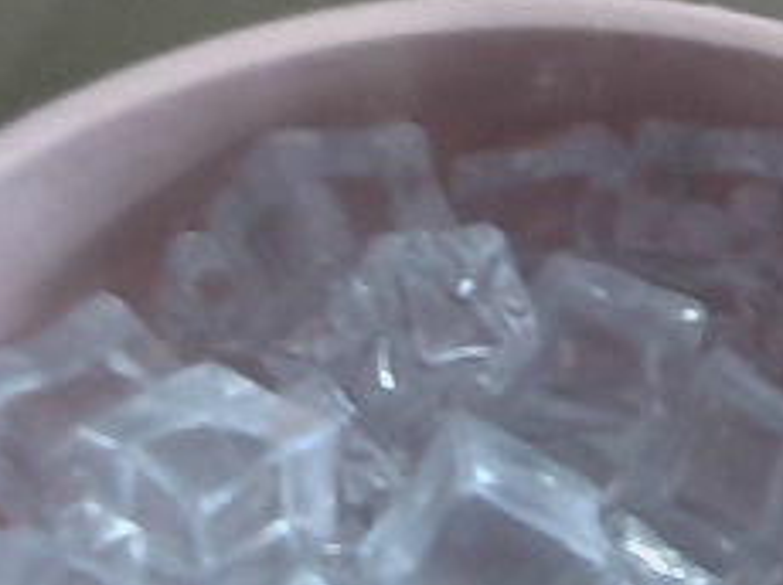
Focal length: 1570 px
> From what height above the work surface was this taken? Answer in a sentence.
The camera is at 0.250 metres.
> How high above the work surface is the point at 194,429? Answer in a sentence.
Its height is 0.058 metres.
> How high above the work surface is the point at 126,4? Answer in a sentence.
Its height is 0.000 metres.
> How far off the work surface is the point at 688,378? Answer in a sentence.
Its height is 0.049 metres.
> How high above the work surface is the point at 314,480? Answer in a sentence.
Its height is 0.058 metres.
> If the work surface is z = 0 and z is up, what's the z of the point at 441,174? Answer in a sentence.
Its height is 0.040 metres.
